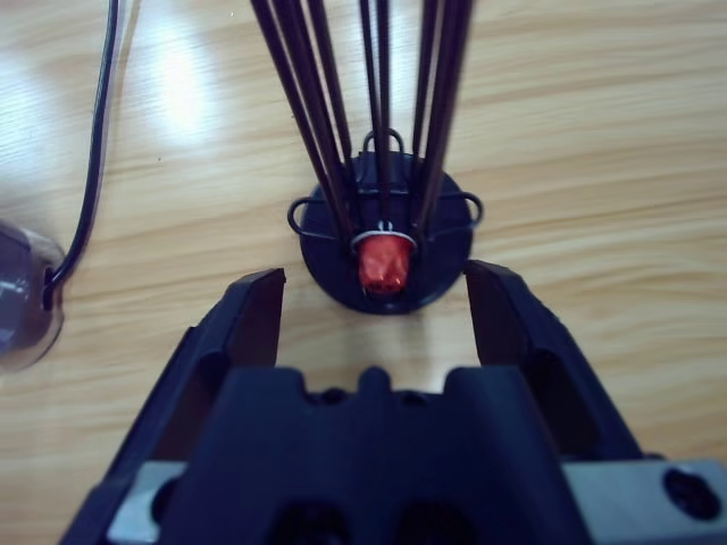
What's the actual width across the red capsule at (384, 263)? I need it in mm.
Close to 29 millimetres.
Depth of the red capsule at (384, 263) from the viewer? I need it in mm.
It's 176 millimetres away.
